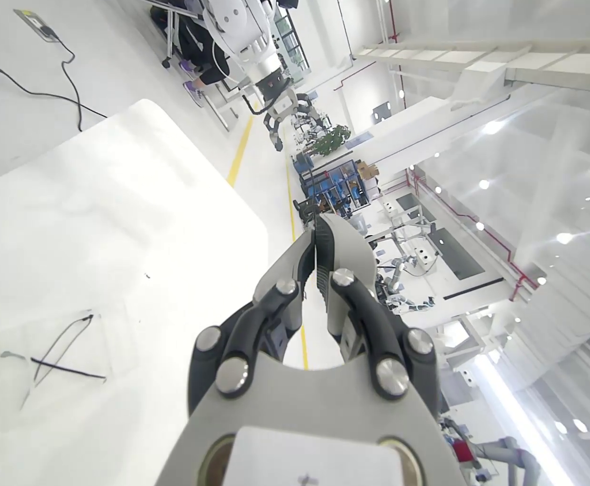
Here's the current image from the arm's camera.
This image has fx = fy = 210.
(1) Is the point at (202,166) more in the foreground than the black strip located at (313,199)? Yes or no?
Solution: Yes.
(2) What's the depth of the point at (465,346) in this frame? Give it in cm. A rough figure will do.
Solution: 538 centimetres.
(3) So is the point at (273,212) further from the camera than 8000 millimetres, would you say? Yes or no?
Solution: No.
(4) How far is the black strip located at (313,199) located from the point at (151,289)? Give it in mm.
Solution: 4272 millimetres.
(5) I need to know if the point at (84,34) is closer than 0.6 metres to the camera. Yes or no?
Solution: No.
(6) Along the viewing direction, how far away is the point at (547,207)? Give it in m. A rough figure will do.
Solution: 3.72 metres.
